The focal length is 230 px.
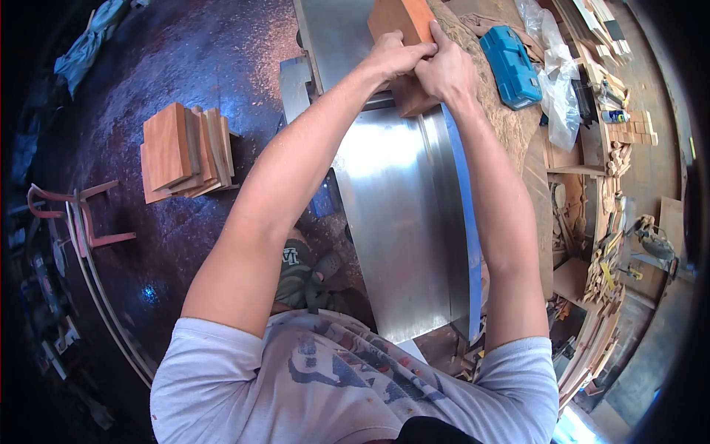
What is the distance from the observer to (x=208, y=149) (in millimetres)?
718

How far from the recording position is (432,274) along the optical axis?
1.733 feet

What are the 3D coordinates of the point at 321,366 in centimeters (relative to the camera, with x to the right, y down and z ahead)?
(-3.4, 15.1, 19.3)

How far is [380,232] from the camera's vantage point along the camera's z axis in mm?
487

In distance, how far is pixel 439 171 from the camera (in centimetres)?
45.4

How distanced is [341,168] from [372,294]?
292 mm

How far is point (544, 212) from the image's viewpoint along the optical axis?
1.048m

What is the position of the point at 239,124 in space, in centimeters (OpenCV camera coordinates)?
(-63.5, -51.2, 106.5)

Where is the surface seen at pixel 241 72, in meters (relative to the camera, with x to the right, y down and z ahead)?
(-0.687, -0.873, 1.042)

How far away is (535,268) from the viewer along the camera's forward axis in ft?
0.693

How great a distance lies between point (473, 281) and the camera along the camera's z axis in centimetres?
42.8

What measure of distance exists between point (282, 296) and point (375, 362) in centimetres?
35.9

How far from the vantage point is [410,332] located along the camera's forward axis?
1.802 feet

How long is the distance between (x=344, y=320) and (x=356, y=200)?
298 millimetres

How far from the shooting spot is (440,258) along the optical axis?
521 millimetres
